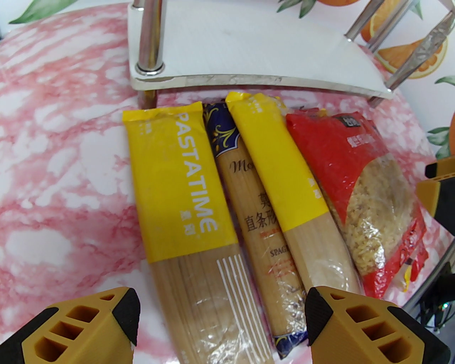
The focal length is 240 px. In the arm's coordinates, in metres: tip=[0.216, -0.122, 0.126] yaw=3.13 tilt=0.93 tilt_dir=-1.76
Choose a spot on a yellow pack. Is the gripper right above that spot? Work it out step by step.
Yellow pack: pixel (182, 207)
Spot straight below the gripper: (181, 290)
Error right in the picture: about 0.000 m
Error up in the picture: about 0.072 m
Picture right, in the arm's axes = (cos(yaw), sin(yaw)) = (cos(3.13), sin(3.13)) = (-1.000, 0.012)
Picture up, in the arm's axes = (-sin(yaw), cos(yaw)) = (-0.012, -1.000)
Move = error right * picture right + error up * picture up = 0.000 * (-1.000, 0.012) + 0.072 * (-0.012, -1.000) = (-0.001, -0.072) m
New position = tip + move = (0.216, -0.122) + (-0.001, -0.072) = (0.215, -0.194) m
Length of the move = sqrt((-0.001)^2 + (-0.072)^2) = 0.072 m
Lined up (within 0.02 m)? 0.072 >= 0.02, so no
